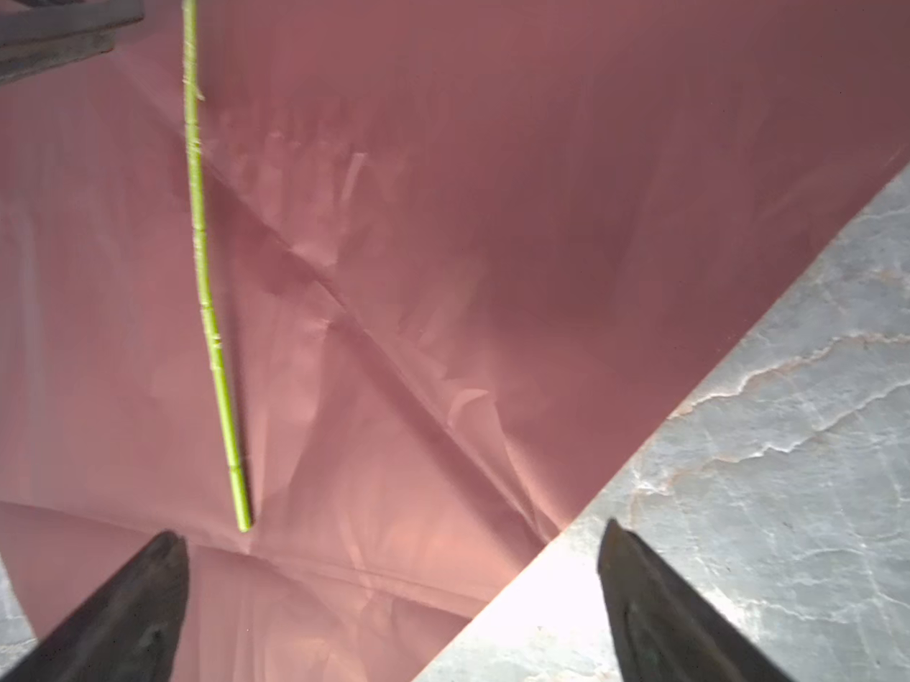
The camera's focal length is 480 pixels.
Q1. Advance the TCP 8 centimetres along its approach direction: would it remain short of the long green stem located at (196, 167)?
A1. Yep

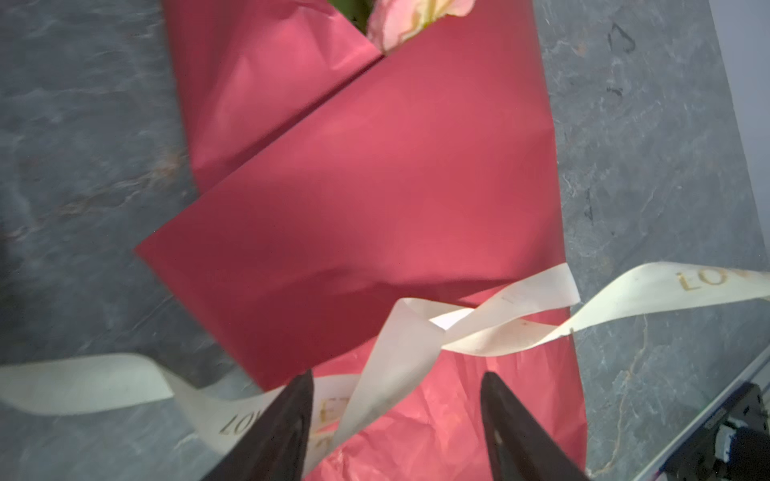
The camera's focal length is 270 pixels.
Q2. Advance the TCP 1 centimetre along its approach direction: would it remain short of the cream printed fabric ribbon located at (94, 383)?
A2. Yep

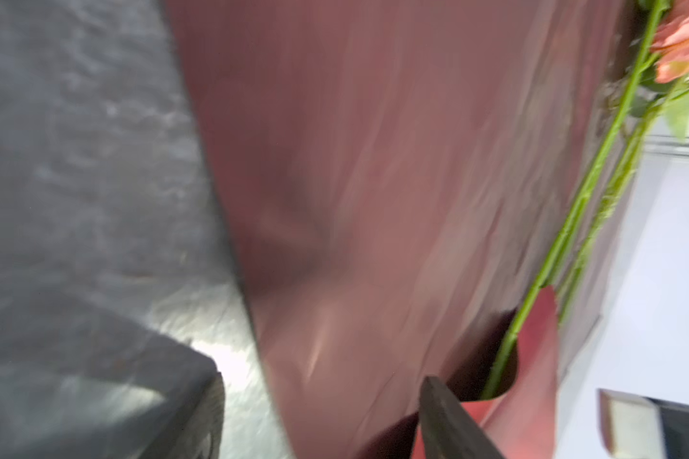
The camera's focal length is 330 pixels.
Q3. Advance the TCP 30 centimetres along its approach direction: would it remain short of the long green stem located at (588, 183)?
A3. Nope

